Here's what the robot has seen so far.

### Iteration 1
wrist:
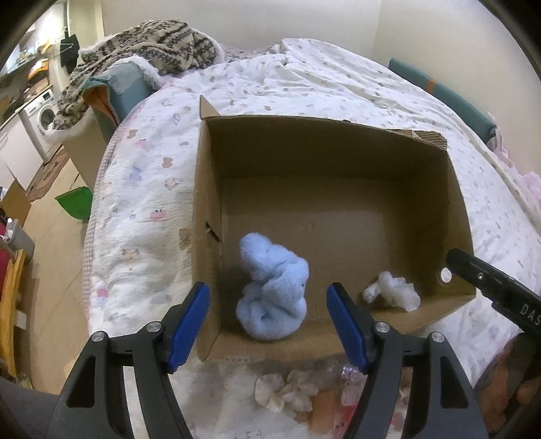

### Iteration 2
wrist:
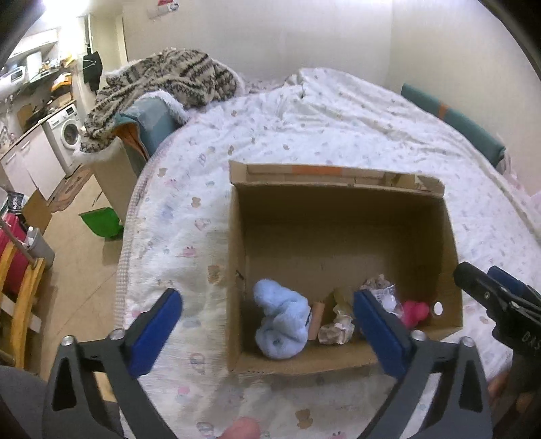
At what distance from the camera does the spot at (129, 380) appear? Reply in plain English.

The depth of the spot at (129, 380) is 1.6 inches.

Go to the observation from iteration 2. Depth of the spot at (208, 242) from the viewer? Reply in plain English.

Seen from the camera, the spot at (208, 242) lies at a depth of 12.8 inches.

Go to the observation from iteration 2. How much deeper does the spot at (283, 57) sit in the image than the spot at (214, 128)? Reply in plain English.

The spot at (283, 57) sits deeper in the scene than the spot at (214, 128), by 21.3 inches.

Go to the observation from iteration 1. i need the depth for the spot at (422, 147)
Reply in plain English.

The spot at (422, 147) lies at roughly 6.8 inches from the camera.

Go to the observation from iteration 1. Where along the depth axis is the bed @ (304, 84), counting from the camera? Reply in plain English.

The camera's distance to the bed @ (304, 84) comes out to 24.7 inches.

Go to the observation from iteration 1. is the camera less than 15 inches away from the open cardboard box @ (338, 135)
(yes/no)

yes

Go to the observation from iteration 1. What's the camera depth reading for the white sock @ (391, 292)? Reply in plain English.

Along the camera's viewing axis, the white sock @ (391, 292) is 7.4 inches out.

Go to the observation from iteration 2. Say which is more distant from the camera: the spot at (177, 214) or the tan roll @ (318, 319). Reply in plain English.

Of the spot at (177, 214) and the tan roll @ (318, 319), the more remote from the camera is the spot at (177, 214).

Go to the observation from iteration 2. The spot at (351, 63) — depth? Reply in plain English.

Looking through the camera, the spot at (351, 63) is about 44.1 inches away.

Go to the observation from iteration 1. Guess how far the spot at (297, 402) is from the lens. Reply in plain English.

Looking through the camera, the spot at (297, 402) is about 5.4 inches away.

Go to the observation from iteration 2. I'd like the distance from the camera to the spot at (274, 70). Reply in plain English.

The camera's distance to the spot at (274, 70) comes out to 46.9 inches.

